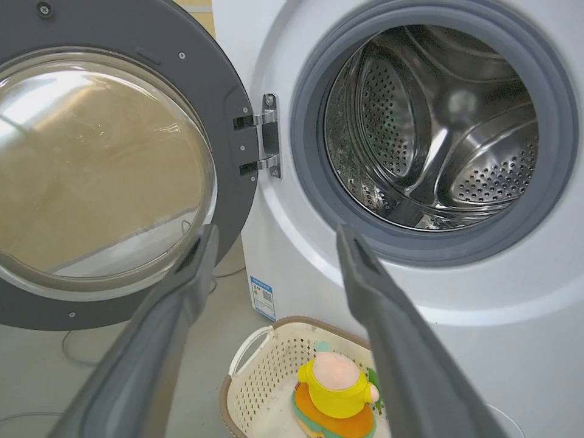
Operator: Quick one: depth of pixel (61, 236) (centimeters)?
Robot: 34 centimeters from the camera.
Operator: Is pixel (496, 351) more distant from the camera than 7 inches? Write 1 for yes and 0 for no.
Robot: 1
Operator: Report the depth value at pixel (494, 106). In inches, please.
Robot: The camera is 24 inches from pixel (494, 106).
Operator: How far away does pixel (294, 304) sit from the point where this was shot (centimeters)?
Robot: Estimated at 64 centimeters.
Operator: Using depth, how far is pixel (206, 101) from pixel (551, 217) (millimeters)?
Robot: They're about 425 millimeters apart.
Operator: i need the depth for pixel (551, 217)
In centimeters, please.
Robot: About 32 centimeters from the camera.
